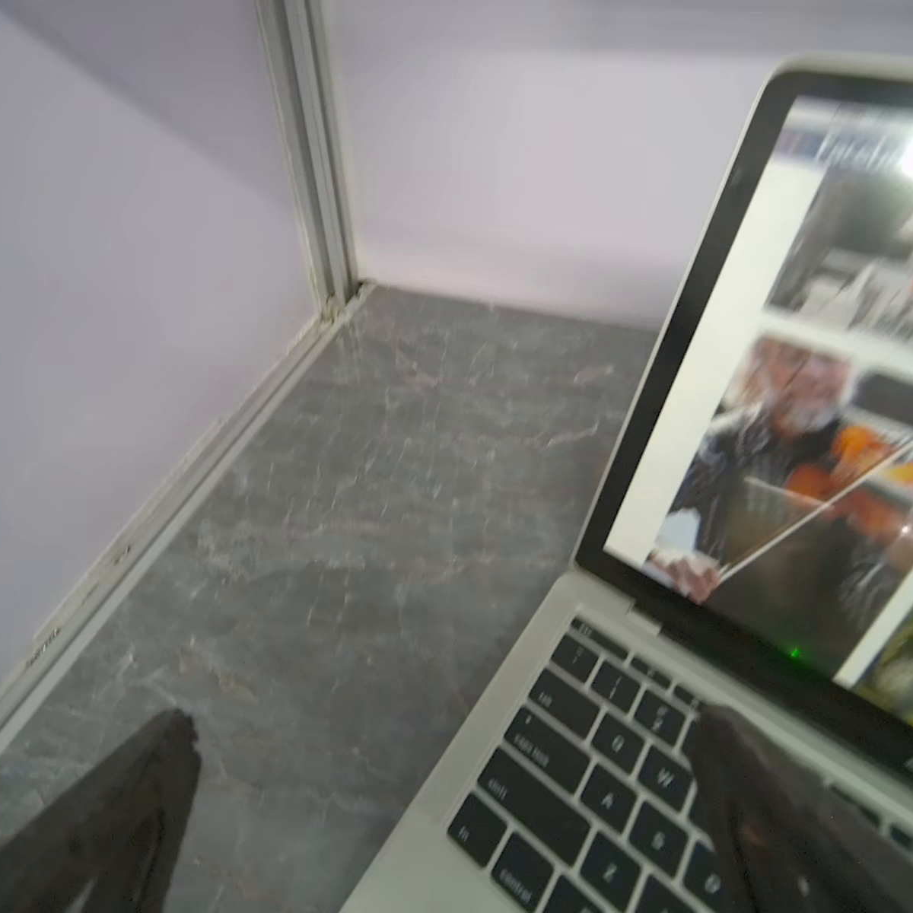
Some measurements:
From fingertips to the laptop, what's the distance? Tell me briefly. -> Estimated at 7.5 inches.
